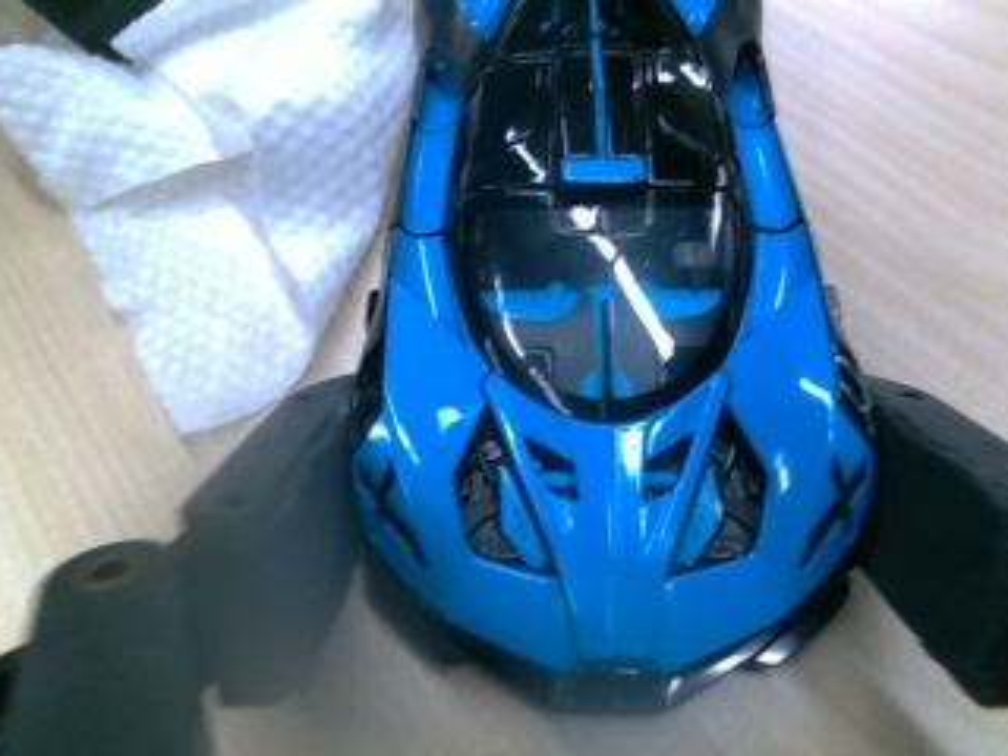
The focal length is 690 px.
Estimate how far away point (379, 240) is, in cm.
13.2
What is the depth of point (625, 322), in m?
0.09
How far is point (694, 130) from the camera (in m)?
0.09
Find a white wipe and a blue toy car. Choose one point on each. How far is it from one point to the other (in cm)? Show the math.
White wipe: at (212, 152), depth ≈ 12.9 cm
Blue toy car: at (615, 429), depth ≈ 8.7 cm
Difference in the image plane ≈ 8.7 cm
Depth difference = 12.9 - 8.7 = 4.2 cm
Distance = √(difference in the image plane² + depth difference²) = √(8.7² + 4.2²) = 9.7 cm
